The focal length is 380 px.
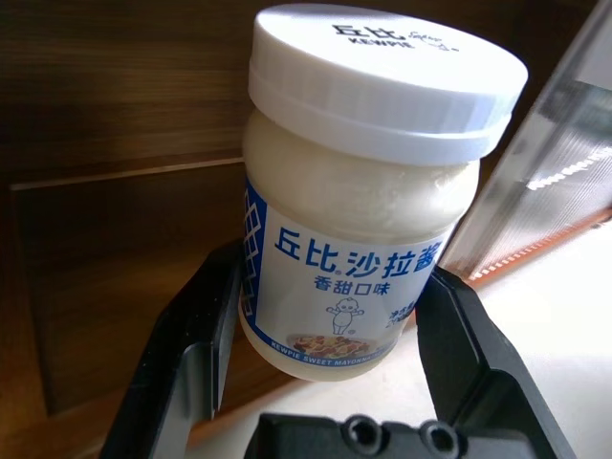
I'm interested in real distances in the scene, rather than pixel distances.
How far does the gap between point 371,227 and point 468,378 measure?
0.04 metres

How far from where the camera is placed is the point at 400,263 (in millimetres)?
76

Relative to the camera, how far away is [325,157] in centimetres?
6.5

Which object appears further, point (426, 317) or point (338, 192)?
point (426, 317)

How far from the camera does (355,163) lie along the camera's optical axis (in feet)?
0.21

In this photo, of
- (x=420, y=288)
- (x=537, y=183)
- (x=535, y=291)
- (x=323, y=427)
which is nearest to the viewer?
(x=323, y=427)

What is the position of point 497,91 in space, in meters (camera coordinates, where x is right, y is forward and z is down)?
(0.030, 0.058, -0.022)

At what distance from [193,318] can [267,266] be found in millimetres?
20

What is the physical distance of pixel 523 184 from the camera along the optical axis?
16.3 cm

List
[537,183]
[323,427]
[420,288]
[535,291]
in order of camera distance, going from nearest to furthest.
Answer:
[323,427]
[420,288]
[537,183]
[535,291]

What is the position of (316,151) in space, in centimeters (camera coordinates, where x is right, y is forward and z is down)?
(0.2, 6.5, -1.4)

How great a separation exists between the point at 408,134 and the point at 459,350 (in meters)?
0.05

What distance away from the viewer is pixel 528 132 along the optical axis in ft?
0.45

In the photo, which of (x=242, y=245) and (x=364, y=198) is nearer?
(x=364, y=198)

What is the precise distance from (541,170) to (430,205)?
0.13 metres

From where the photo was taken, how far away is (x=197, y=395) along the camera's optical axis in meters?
0.07

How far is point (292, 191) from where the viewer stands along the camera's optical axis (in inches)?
2.74

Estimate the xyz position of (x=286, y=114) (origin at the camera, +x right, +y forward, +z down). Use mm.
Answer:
(-3, 63, -20)

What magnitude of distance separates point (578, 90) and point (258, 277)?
0.457 feet

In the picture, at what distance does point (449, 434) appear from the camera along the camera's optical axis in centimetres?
6.1

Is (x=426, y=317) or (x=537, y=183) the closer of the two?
(x=426, y=317)

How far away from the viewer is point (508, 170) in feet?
0.48

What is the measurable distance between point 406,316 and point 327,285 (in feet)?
0.10
